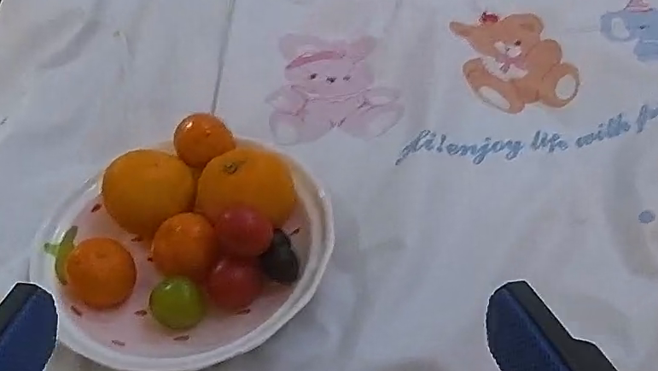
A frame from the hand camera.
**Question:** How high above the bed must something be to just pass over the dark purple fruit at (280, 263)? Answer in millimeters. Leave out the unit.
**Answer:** 16

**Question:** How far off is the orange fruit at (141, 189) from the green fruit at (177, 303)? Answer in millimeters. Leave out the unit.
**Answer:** 80

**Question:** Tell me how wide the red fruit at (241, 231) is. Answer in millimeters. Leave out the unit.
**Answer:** 33

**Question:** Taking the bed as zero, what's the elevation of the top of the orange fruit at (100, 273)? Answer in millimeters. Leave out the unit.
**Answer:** 31

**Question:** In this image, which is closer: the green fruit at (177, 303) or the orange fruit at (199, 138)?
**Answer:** green fruit

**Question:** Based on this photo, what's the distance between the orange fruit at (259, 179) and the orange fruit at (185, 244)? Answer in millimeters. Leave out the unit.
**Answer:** 60

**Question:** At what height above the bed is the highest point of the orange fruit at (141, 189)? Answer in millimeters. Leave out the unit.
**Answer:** 44

